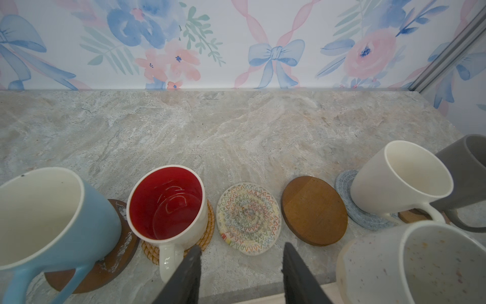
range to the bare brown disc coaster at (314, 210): 0.281m.
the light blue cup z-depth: 0.193m.
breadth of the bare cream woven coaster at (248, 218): 0.102m.
